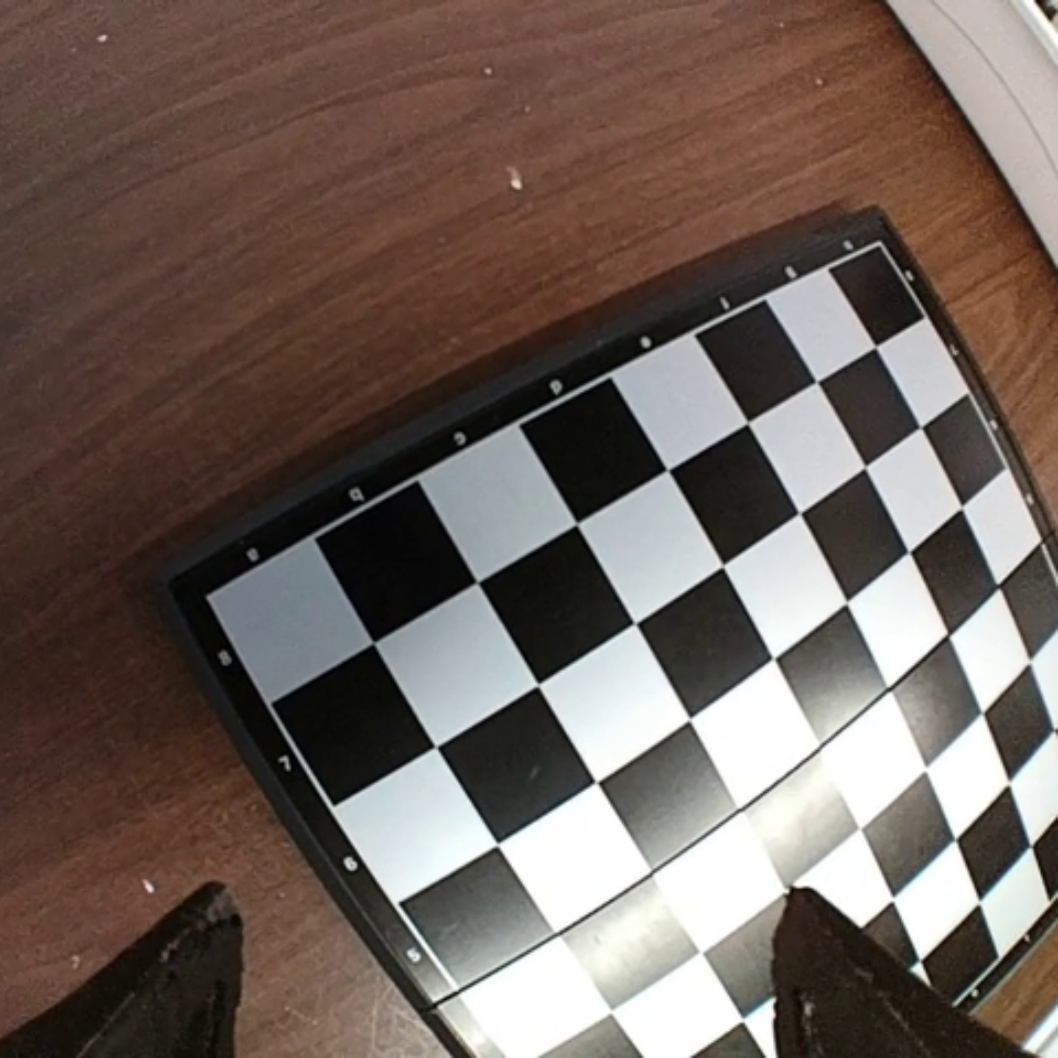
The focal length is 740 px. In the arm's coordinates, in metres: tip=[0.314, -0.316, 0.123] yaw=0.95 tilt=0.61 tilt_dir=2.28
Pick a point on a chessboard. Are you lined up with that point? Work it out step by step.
Chessboard: pixel (699, 622)
Going straight down, the gripper lands at: (450, 813)
Error right in the image ≈ 0.069 m
Error up in the image ≈ 0.051 m
Image right, in the arm's axes = (cos(yaw), sin(yaw)) = (cos(0.95), sin(0.95)) = (0.582, 0.813)
Image up, in the arm's axes = (-sin(yaw), cos(yaw)) = (-0.813, 0.582)
Move = error right × image right + error up × image up = 0.069 × (0.582, 0.813) + 0.051 × (-0.813, 0.582) = (-0.001, 0.086) m
Target = tip + move = (0.314, -0.316) + (-0.001, 0.086) = (0.313, -0.230) m
Distance to move = √((-0.001)² + 0.086²) = 0.086 m
Lined up (within 0.02 m)? 0.086 ≥ 0.02, so no
